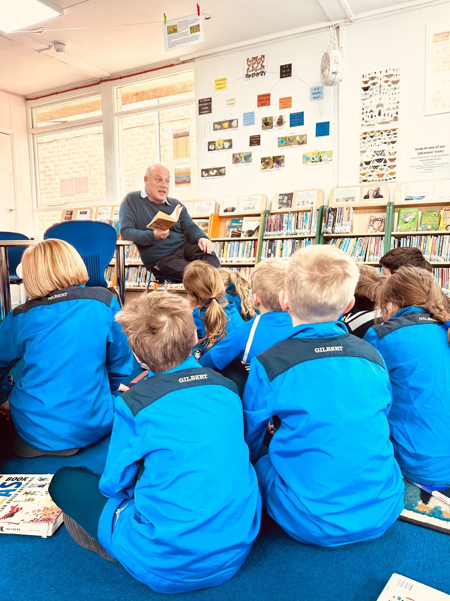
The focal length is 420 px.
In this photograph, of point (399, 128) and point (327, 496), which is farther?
point (399, 128)

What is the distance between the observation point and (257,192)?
523 cm

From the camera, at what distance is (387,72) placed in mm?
4441

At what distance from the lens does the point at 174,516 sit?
955 millimetres

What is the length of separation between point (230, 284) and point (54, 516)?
1.72 metres

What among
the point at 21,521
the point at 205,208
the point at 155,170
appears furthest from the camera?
the point at 205,208

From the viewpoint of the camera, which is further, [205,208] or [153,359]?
[205,208]

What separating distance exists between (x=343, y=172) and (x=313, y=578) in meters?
4.35

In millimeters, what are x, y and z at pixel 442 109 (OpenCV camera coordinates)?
(2178, -1903, 4223)

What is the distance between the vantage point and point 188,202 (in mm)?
5543

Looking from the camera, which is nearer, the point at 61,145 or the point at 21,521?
the point at 21,521

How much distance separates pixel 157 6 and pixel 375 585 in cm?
511

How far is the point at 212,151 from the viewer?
5.44 m

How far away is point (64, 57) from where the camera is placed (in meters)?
5.54

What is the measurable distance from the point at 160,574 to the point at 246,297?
6.26 ft

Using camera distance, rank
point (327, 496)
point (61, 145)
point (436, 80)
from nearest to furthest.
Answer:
point (327, 496)
point (436, 80)
point (61, 145)

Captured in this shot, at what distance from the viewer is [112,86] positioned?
615cm

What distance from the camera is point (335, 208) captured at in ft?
14.9

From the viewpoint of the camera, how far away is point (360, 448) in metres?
1.07

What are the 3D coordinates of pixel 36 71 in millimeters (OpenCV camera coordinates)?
(-2667, -3232, 5965)

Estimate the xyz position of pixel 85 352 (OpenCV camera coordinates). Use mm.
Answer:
(-570, 211, 1722)

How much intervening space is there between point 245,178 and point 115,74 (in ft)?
8.69

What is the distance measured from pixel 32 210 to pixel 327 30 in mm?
5158
